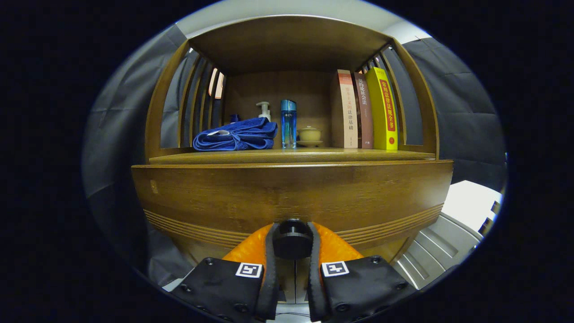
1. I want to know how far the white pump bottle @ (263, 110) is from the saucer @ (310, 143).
21.7 cm
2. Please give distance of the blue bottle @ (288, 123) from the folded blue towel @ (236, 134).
23.4 cm
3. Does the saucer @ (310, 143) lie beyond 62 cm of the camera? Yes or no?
no
